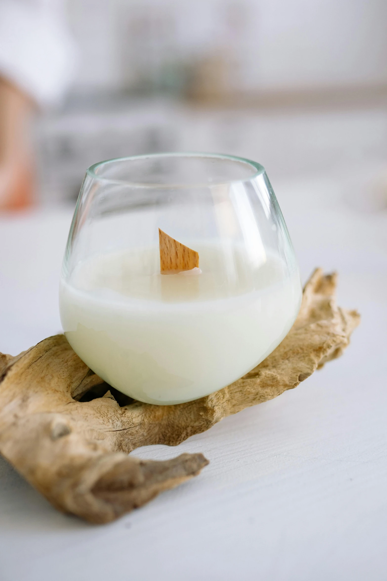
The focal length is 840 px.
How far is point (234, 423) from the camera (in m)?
0.353
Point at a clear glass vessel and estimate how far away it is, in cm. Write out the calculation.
Position in the image: (180, 305)
Opposite edges: (148, 402), (206, 153)
Span in the image = sqrt((206 - 148)^2 + (402 - 153)^2) = 256 px
Actual span ≈ 9.9 cm
Depth = focal length * actual span / span in the image = 840 * 9.9 / 256 = 32.5 cm
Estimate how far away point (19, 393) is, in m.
0.319
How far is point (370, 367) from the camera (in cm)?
40.8
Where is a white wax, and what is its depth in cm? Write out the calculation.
Position in the image: (176, 321)
Opposite edges: (63, 326), (296, 312)
Span in the image = sqrt((296 - 63)^2 + (326 - 312)^2) = 233 px
Actual span ≈ 8.9 cm
Depth = focal length * actual span / span in the image = 840 * 8.9 / 233 = 32.1 cm
